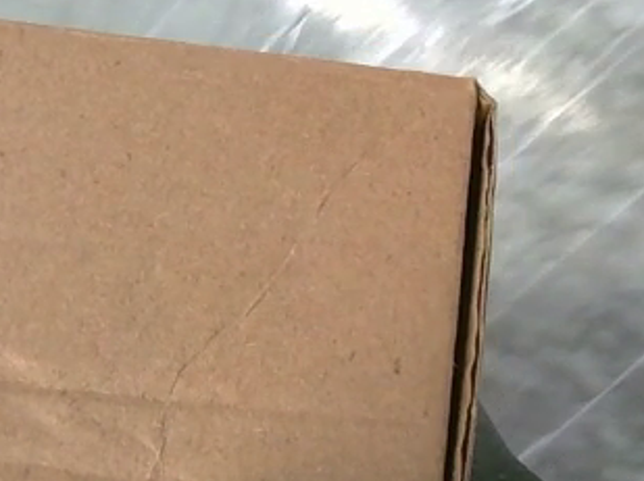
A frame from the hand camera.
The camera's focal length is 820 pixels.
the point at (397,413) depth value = 3 inches
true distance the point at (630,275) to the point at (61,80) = 7 inches
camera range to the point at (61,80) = 4 inches
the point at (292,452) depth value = 3 inches
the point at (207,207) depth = 4 inches
